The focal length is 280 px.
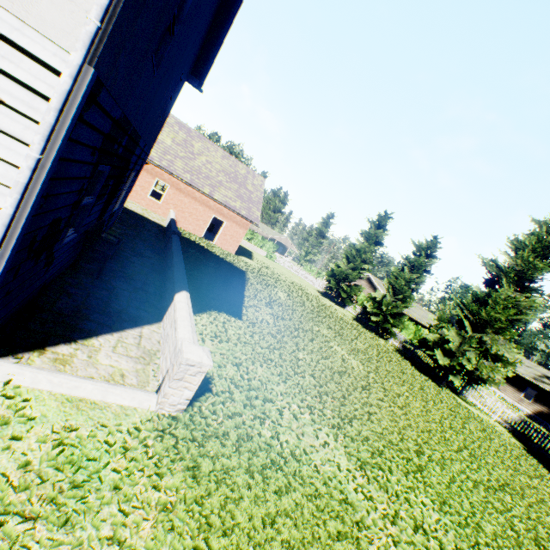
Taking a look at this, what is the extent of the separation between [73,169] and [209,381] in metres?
3.99

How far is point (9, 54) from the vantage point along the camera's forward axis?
7.91 ft

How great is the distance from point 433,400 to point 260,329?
34.7 feet

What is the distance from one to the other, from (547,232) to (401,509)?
22113 millimetres

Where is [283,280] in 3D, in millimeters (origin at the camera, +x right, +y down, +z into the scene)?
(776, 531, 26141)

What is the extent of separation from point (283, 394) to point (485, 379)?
19.6 m

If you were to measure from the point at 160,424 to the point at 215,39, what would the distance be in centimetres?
1241

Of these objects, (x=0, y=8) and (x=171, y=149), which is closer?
(x=0, y=8)

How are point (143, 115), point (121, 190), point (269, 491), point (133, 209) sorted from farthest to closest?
point (133, 209)
point (121, 190)
point (143, 115)
point (269, 491)

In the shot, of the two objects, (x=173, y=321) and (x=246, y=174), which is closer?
(x=173, y=321)

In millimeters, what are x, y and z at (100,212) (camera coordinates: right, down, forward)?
(-4432, -1579, 6969)

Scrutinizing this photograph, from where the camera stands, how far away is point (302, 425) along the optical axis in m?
5.64

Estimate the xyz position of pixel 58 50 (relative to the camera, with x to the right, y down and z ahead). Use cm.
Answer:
(-198, -205, 251)

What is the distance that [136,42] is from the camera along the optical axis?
339cm

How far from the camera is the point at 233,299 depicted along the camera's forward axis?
11.7 metres

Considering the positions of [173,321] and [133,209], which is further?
[133,209]

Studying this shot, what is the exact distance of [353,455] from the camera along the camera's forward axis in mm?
5770

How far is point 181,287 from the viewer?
6.68 m

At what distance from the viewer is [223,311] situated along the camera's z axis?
9297 millimetres

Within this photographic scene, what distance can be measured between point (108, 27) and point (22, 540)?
4.45 metres

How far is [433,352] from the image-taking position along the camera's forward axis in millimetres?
19688

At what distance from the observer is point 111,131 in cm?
427

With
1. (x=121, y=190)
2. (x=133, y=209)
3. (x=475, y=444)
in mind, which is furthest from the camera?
(x=133, y=209)
